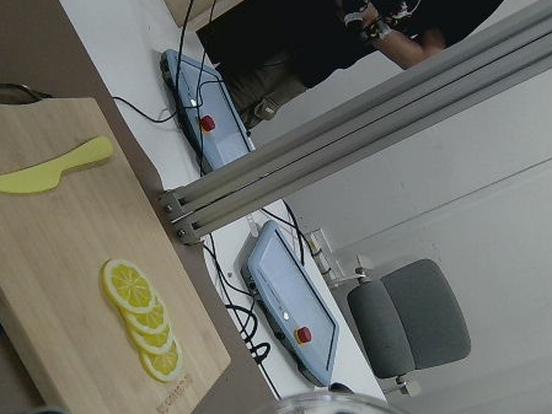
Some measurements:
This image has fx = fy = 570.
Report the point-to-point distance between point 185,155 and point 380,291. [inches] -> Somewhere around 61.2 inches.
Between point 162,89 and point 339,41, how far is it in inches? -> Somewhere around 26.3 inches.
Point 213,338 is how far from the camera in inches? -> Its depth is about 24.3 inches.
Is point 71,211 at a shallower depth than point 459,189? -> Yep
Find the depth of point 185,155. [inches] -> 40.3 inches.
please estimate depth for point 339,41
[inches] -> Point 339,41 sits about 61.4 inches away.
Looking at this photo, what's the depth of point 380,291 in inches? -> Roughly 93.8 inches from the viewpoint.
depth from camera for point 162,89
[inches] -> Approximately 42.0 inches.
